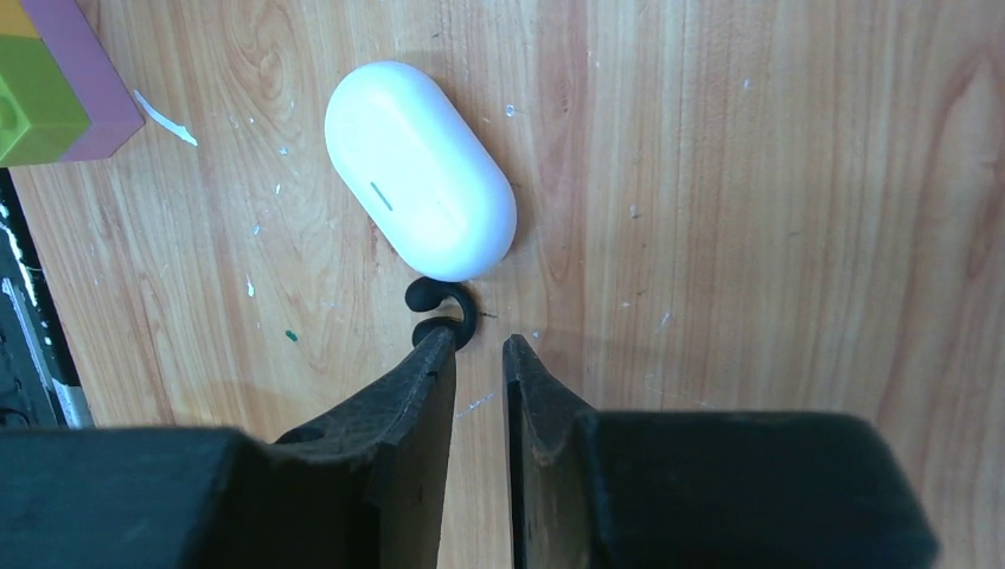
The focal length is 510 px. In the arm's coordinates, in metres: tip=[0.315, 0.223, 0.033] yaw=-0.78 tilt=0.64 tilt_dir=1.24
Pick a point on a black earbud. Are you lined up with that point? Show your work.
Black earbud: pixel (427, 291)
Going straight down, the gripper lands at: (498, 318)
Offset right in the picture: about -0.023 m
Offset up in the picture: about 0.009 m
Picture right, in the arm's axes = (cos(yaw), sin(yaw)) = (cos(-0.78), sin(-0.78)) = (0.711, -0.703)
Picture up, in the arm's axes = (-sin(yaw), cos(yaw)) = (0.703, 0.711)
Move = offset right * picture right + offset up * picture up = -0.023 * (0.711, -0.703) + 0.009 * (0.703, 0.711) = (-0.010, 0.023) m
Target = tip + move = (0.315, 0.223) + (-0.010, 0.023) = (0.305, 0.246) m
Distance to move = sqrt((-0.010)^2 + 0.023^2) = 0.025 m
Lined up (within 0.02 m)? 0.025 >= 0.02, so no
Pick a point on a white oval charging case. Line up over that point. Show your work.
White oval charging case: pixel (413, 162)
Going straight down, the gripper lands at: (498, 318)
Offset right in the picture: about -0.016 m
Offset up in the picture: about 0.052 m
Picture right, in the arm's axes = (cos(yaw), sin(yaw)) = (cos(-0.78), sin(-0.78)) = (0.711, -0.703)
Picture up, in the arm's axes = (-sin(yaw), cos(yaw)) = (0.703, 0.711)
Move = offset right * picture right + offset up * picture up = -0.016 * (0.711, -0.703) + 0.052 * (0.703, 0.711) = (0.025, 0.048) m
Target = tip + move = (0.315, 0.223) + (0.025, 0.048) = (0.340, 0.271) m
Distance to move = sqrt(0.025^2 + 0.048^2) = 0.054 m
Lined up to begin with (within 0.02 m)? 0.054 >= 0.02, so no
